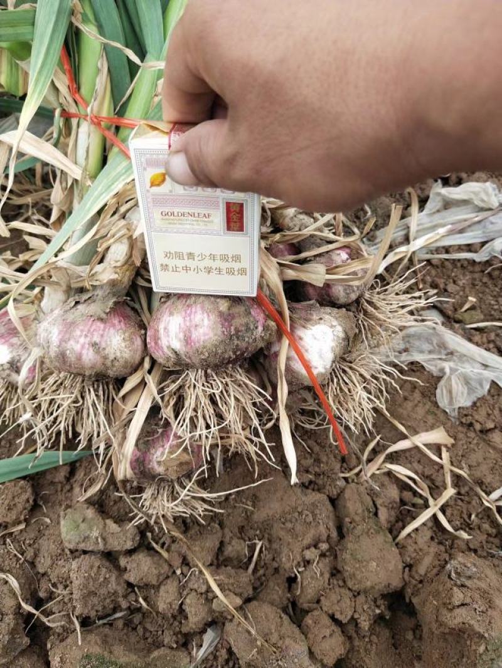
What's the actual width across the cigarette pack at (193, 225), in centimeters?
6.3 cm
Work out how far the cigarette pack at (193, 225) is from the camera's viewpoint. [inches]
14.1 in
